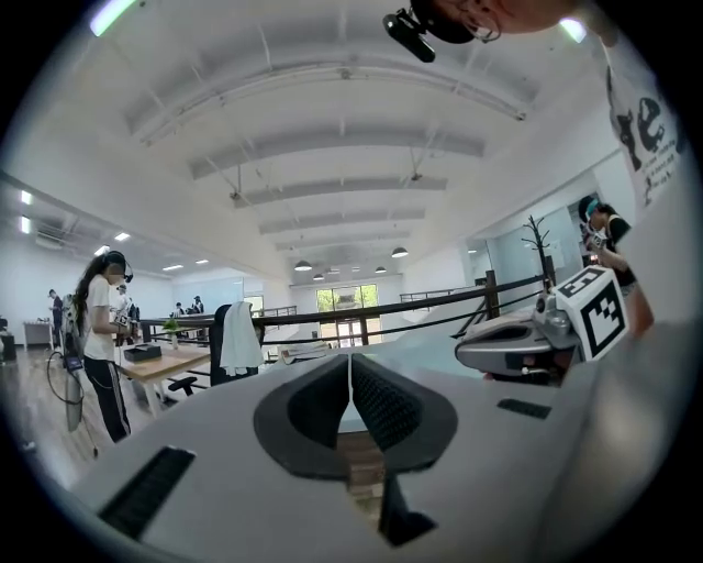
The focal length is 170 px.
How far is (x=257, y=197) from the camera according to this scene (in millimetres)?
3583

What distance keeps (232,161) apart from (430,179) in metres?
4.52

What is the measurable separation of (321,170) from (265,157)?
130.0cm

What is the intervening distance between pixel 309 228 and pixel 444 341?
201.04 inches

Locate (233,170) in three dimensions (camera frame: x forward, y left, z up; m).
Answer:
(2.450, 2.221, 2.034)

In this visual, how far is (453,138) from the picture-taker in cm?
228.7

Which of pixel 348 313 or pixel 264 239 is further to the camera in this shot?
pixel 264 239

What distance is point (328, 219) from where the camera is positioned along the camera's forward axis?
5206 millimetres

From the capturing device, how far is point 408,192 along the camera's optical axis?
4184 mm

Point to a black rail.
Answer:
[420, 302]

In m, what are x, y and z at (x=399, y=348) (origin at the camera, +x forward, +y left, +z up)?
(1.037, -0.334, -0.477)

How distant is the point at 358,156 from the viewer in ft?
9.60

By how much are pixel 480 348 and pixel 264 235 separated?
6204 millimetres

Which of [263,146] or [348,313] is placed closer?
[348,313]

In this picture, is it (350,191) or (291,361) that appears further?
(350,191)

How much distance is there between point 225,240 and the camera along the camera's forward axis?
135.85 inches

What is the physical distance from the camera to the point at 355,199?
443.5 centimetres

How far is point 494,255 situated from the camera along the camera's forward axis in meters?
4.35
